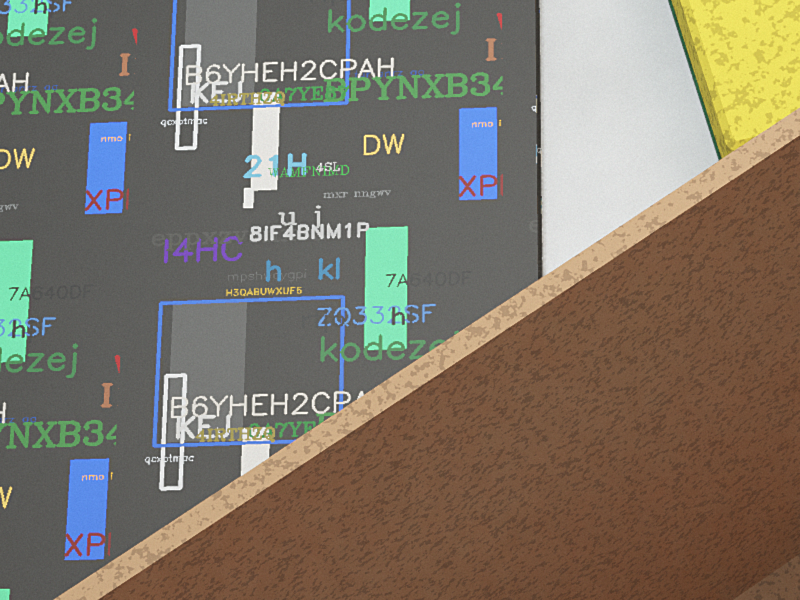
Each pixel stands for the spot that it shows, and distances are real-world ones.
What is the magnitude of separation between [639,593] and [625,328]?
14.0 cm

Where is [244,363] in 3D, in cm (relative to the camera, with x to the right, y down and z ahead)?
(-4.1, 1.7, 90.6)

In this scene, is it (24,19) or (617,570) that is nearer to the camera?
(617,570)

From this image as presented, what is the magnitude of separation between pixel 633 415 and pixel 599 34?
238 mm

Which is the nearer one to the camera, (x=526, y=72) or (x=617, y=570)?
(x=617, y=570)

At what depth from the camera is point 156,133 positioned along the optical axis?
3.089 ft

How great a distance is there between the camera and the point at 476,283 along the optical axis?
911 mm

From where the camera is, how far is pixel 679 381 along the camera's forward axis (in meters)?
0.756

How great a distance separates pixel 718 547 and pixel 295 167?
0.544 feet

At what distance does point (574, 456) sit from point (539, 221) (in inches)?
7.84

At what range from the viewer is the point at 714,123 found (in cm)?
93.6

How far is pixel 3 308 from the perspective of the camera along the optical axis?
0.921 metres

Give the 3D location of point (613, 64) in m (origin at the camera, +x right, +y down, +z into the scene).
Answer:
(0.060, -0.066, 0.966)

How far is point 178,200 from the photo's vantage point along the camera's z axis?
931 mm

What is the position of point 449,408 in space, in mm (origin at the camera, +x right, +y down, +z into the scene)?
(10, 22, 695)

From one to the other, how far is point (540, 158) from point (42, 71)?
5.49 inches

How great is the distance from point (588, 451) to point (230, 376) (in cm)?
17.3

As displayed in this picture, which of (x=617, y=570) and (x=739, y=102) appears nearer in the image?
(x=617, y=570)

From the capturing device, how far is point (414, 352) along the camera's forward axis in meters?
0.903

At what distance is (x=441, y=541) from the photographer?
0.744 meters

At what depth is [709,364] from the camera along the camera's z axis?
0.759 m
